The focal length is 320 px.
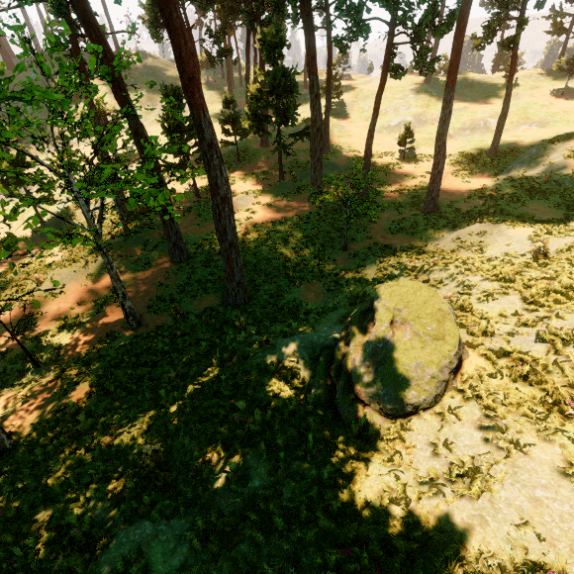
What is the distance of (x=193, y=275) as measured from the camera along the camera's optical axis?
18.9 meters

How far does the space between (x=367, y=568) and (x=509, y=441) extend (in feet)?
10.6

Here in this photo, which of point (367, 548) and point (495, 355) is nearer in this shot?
point (367, 548)

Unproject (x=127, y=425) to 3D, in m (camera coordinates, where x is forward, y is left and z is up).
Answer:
(9.76, 4.93, -4.25)

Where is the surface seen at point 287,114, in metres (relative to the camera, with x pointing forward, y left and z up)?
(24.98, -0.03, 13.63)

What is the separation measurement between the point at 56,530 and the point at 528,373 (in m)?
11.1

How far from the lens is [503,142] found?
32.6 m

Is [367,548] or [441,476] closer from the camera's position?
[367,548]

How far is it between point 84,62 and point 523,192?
33.8m

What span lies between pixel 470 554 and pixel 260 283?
47.2 feet

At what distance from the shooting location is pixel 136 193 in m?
12.2

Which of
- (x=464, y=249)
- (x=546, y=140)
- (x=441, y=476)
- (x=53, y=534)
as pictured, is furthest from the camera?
(x=546, y=140)

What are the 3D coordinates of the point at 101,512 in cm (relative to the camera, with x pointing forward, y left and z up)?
(757, 443, -537)

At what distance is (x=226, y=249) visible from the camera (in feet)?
48.4

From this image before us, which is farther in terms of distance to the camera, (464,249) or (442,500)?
(464,249)

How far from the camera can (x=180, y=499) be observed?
7023 mm

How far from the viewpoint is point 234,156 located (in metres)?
34.8

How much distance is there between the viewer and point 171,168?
15.3 meters

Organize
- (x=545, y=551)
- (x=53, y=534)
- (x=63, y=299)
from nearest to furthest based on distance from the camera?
(x=545, y=551) < (x=53, y=534) < (x=63, y=299)

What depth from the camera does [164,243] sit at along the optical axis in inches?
847

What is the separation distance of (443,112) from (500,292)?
14311 mm

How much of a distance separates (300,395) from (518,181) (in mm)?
25424

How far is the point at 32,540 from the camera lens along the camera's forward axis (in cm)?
703
